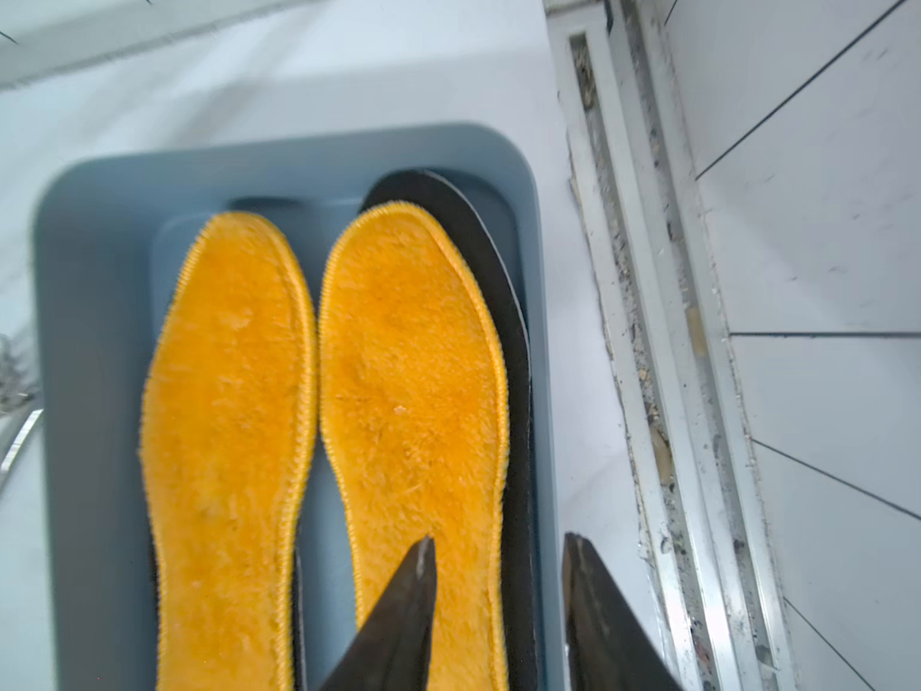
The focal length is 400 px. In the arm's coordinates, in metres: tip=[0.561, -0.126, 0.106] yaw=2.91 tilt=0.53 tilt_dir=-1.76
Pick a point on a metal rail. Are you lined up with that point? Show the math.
Metal rail: pixel (643, 346)
Going straight down, the gripper lands at: (506, 490)
Offset right in the image ≈ 0.064 m
Offset up in the image ≈ 0.051 m
Image right, in the arm's axes = (cos(yaw), sin(yaw)) = (cos(2.91), sin(2.91)) = (-0.973, 0.230)
Image up, in the arm's axes = (-sin(yaw), cos(yaw)) = (-0.230, -0.973)
Move = offset right · image right + offset up · image up = 0.064 · (-0.973, 0.230) + 0.051 · (-0.230, -0.973) = (-0.074, -0.035) m
Target = tip + move = (0.561, -0.126) + (-0.074, -0.035) = (0.487, -0.161) m
Length of the move = √((-0.074)² + (-0.035)²) = 0.082 m
Lined up (within 0.02 m)? 0.082 ≥ 0.02, so no
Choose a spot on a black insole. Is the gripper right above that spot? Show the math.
Black insole: pixel (502, 272)
Going straight down, the gripper lands at: (506, 490)
Offset right in the image ≈ -0.001 m
Offset up in the image ≈ 0.076 m
Image right, in the arm's axes = (cos(yaw), sin(yaw)) = (cos(2.91), sin(2.91)) = (-0.973, 0.230)
Image up, in the arm's axes = (-sin(yaw), cos(yaw)) = (-0.230, -0.973)
Move = offset right · image right + offset up · image up = -0.001 · (-0.973, 0.230) + 0.076 · (-0.230, -0.973) = (-0.017, -0.074) m
Target = tip + move = (0.561, -0.126) + (-0.017, -0.074) = (0.544, -0.200) m
Length of the move = √((-0.017)² + (-0.074)²) = 0.076 m
Lined up (within 0.02 m)? 0.076 ≥ 0.02, so no
